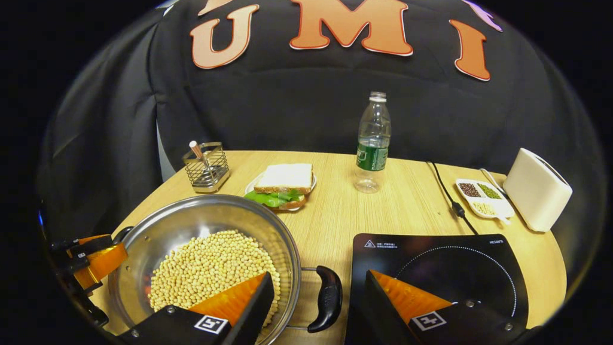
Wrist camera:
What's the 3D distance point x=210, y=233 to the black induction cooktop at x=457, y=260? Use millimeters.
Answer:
357
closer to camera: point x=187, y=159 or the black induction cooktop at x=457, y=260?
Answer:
black induction cooktop at x=457, y=260
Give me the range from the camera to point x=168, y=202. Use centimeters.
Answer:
37.3
